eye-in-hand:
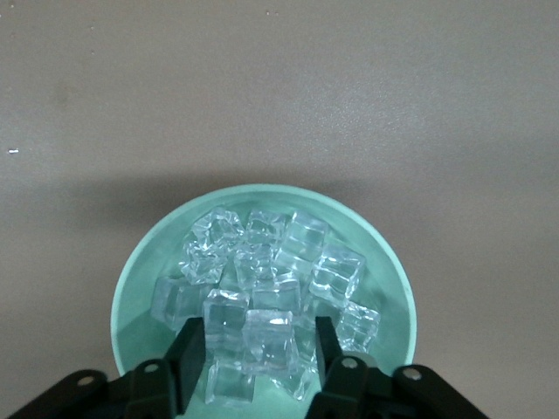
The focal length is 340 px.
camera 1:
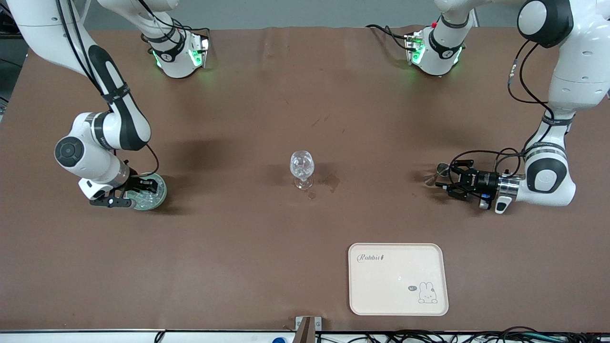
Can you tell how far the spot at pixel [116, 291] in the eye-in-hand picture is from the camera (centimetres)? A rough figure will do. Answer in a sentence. In camera coordinates, the spot at pixel [116, 291] in the eye-in-hand picture has a depth of 15 cm.
